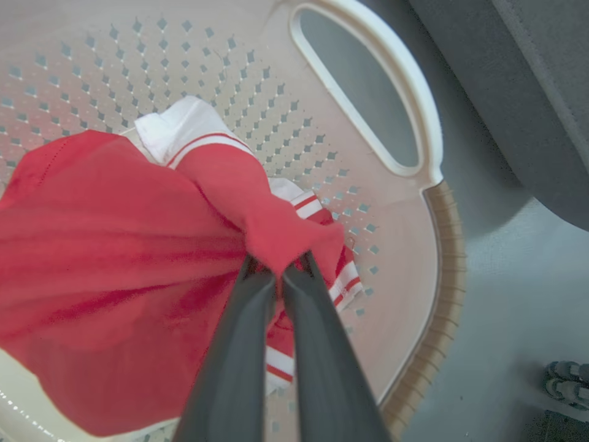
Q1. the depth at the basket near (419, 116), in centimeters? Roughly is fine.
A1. That's 11 cm.

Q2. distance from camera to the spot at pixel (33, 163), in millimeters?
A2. 182 mm from the camera.

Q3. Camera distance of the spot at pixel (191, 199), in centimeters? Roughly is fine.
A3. About 15 cm from the camera.

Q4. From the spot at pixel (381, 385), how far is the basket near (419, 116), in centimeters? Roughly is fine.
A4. Approximately 11 cm.

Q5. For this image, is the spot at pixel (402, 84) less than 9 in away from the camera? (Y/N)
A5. Y.

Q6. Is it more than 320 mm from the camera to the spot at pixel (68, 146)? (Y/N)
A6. N.

